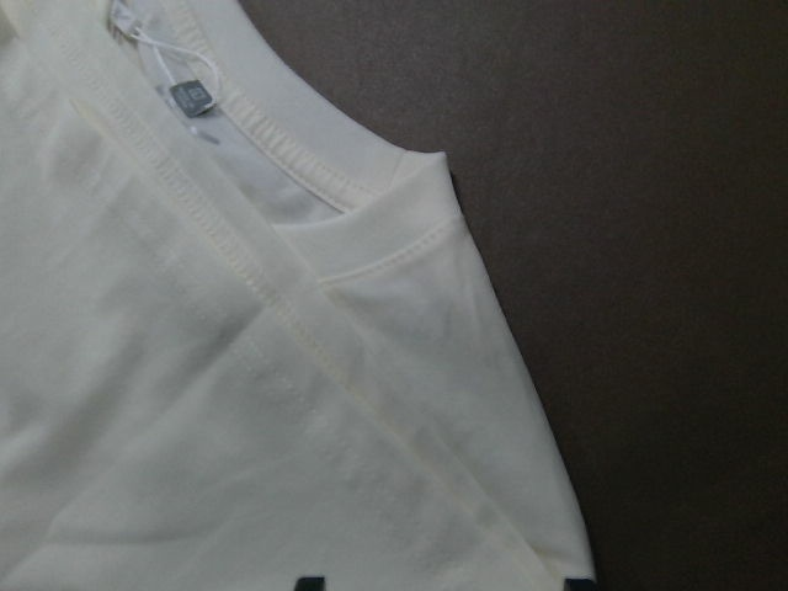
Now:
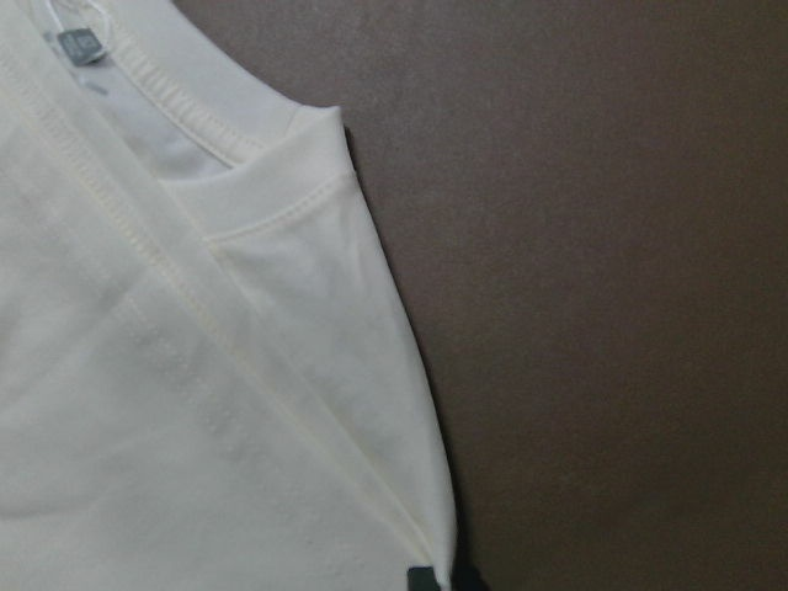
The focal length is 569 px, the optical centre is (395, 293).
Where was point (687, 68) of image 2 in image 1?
out of view
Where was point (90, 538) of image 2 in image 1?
[217, 563]
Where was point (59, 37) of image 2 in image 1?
[171, 90]
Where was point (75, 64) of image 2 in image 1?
[188, 115]
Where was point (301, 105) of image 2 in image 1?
[405, 151]
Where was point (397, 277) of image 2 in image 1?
[504, 314]
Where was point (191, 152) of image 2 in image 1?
[300, 197]
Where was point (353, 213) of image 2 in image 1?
[460, 253]
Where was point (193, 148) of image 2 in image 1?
[303, 193]
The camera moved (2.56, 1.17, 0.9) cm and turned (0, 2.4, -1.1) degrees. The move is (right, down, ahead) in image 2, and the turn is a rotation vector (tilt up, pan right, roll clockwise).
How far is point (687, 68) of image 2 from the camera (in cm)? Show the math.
Match in image 1: out of view, so can't triangulate
Estimated depth ≈ 16.1 cm
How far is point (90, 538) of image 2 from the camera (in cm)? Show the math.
Match in image 1: (217, 563)
Lens distortion: small
Without the rotation = (217, 563) rotated by (0, -2.4, 1.1) degrees = (185, 563)
Disparity in x = 185 - 90 = 95 px
Pixels from centre = 185 - 395 = -210 px
Depth = (focal length · move right - pixels from centre · move ahead) / disparity = (569 · 2.56 - (-210) · 0.9) / 95 = (1456.64 - (-189)) / 95 = 1645.64 / 95 = 17.3 cm
